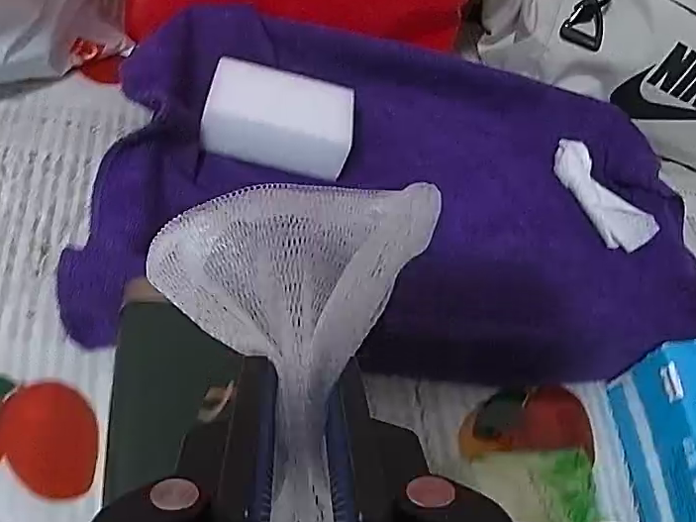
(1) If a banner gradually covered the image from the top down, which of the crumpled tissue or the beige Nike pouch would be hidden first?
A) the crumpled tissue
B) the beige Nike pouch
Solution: B) the beige Nike pouch
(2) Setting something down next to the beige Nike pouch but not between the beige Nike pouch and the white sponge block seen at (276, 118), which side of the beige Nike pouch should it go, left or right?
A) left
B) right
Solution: B) right
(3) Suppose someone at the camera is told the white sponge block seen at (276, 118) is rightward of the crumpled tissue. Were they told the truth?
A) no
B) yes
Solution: A) no
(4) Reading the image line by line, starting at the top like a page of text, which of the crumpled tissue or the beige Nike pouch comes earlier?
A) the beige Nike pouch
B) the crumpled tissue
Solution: A) the beige Nike pouch
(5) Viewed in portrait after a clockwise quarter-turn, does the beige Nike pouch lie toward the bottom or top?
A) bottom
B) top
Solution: A) bottom
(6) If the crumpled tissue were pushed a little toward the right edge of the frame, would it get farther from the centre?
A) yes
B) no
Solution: A) yes
